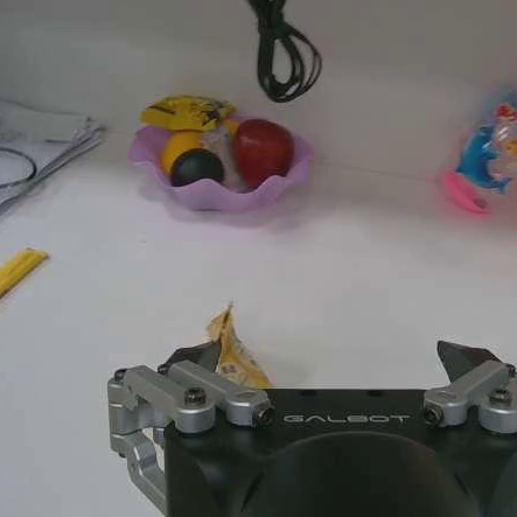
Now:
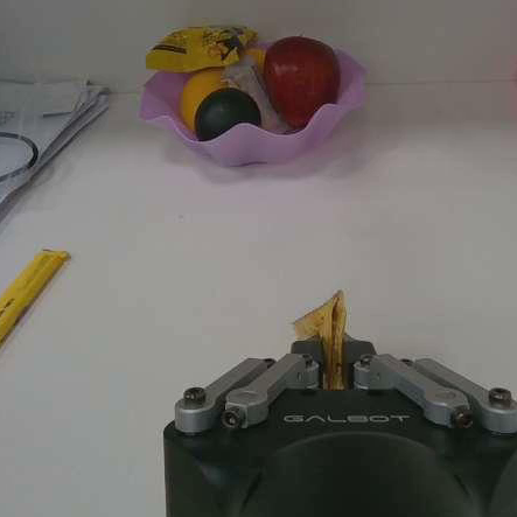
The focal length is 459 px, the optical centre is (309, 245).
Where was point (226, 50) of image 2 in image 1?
[207, 119]
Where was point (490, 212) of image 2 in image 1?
[383, 278]
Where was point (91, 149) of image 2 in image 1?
[80, 175]
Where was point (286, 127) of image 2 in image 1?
[243, 186]
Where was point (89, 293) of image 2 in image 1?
[59, 287]
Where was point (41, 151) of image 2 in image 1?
[39, 169]
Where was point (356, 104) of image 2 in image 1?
[299, 179]
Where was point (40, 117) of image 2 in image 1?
[43, 141]
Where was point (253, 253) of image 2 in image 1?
[196, 278]
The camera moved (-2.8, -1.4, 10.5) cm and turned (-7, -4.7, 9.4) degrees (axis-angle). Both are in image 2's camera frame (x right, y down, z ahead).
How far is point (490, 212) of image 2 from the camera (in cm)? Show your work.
In image 1: (383, 278)
Lens distortion: small
With the camera's turn undone = (383, 278) rotated by (7, 4.7, -9.4) degrees = (422, 206)
Disparity in x = 422 − 490 = -68 px
Pixels from centre = 422 − 309 = 113 px
Depth = (focal length × move right − pixels from centre × move ahead) ÷ disparity = (459 × (-2.8) − 113 × 10.5) ÷ (-68) = (-1285.2 − 1186.5) ÷ (-68) = -2471.7 ÷ (-68) = 36.3 cm
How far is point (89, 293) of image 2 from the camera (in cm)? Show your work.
In image 1: (59, 287)
Lens distortion: small
With the camera's turn undone = (59, 287) rotated by (7, 4.7, -9.4) degrees = (113, 266)
Disparity in y = 266 − 293 = -27 px
Pixels from centre = 266 − 245 = 21 px
Depth = (focal length × move down − pixels from centre × move ahead) ÷ disparity = (459 × (-1.4) − 21 × 10.5) ÷ (-27) = (-642.6 − 220.5) ÷ (-27) = -863.1 ÷ (-27) = 32.0 cm
